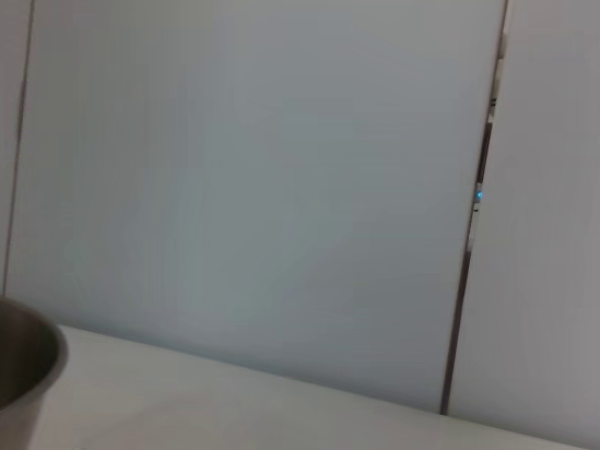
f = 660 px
Checking: how far is pixel (100, 400) from my camera right now in cm? Answer: 44.3 cm
How much distance separates the camera from pixel (200, 354) in cm? Answer: 57.1 cm
Estimate the distance from the camera to pixel (24, 28). Measure in cm. Answer: 59.3 cm
Which one is less deep in the scene, pixel (177, 55) or pixel (584, 9)? Answer: Pixel (584, 9)
What's the depth to pixel (522, 427) in cm? Answer: 48.5 cm
what is distance of pixel (470, 131) to the camera
Measure in cm. Answer: 48.1 cm
